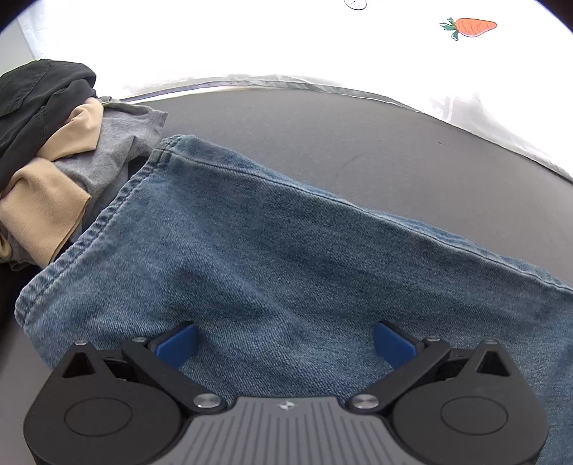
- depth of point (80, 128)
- 0.170 m
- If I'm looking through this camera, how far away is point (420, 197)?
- 0.211 m
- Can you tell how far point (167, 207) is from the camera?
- 0.154 m
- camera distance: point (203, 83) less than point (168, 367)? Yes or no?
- no
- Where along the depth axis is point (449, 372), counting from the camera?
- 0.078 m
